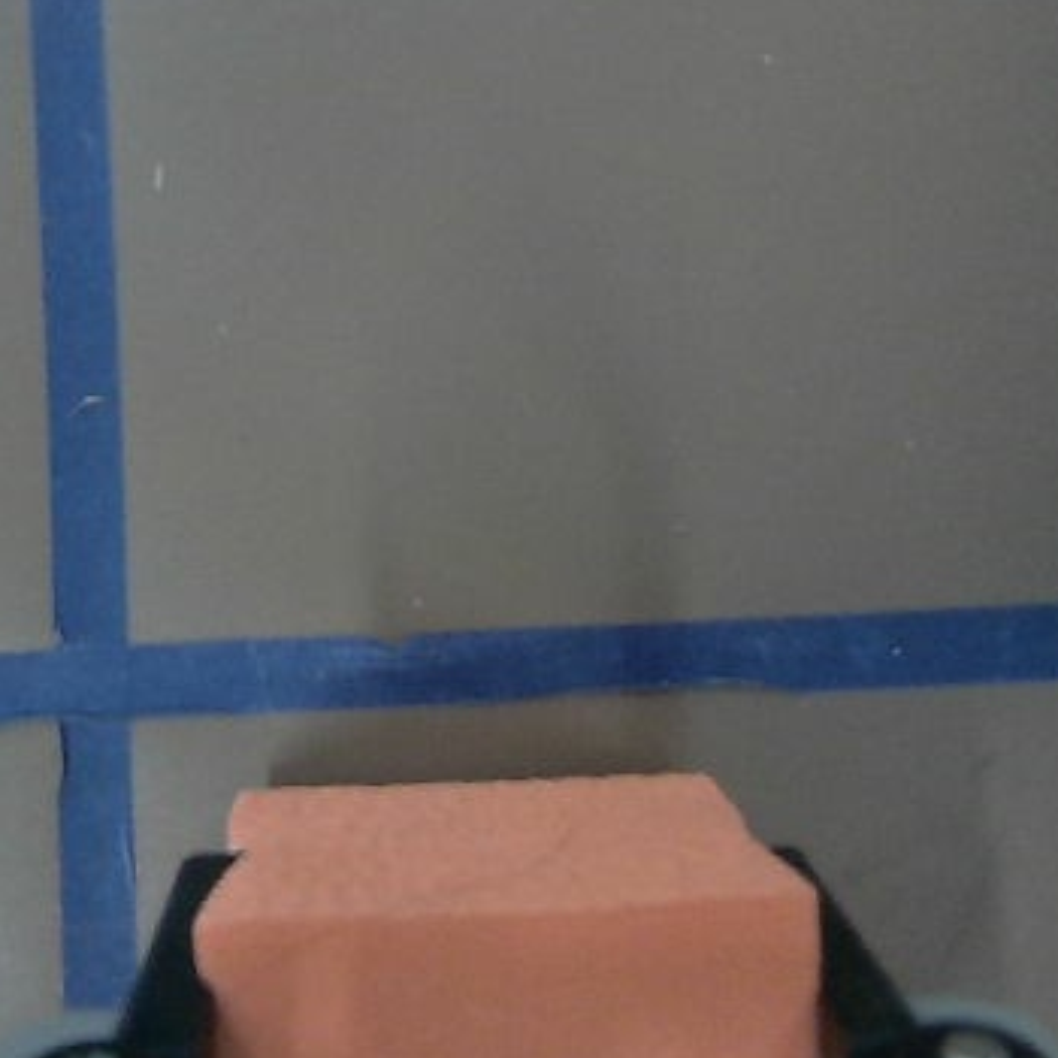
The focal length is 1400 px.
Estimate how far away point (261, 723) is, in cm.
18.4
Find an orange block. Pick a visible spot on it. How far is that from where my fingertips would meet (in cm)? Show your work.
Where the fingertips would meet: pixel (489, 927), depth ~ 16.0 cm
Orange block: pixel (530, 959), depth ~ 12.4 cm
Forward = object depth - fingertip depth = 12.4 - 16.0 = -3.6 cm
Right of the fingertips ~ 0.1 cm
Down from the fingertips ~ -1.0 cm
Straight-line distance = sqrt(forward**2 + right**2 + down**2) = sqrt((-3.6)**2 + 0.1**2 + (-1.0)**2) = 3.7 cm
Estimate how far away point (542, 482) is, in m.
0.18
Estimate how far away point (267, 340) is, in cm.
18.7
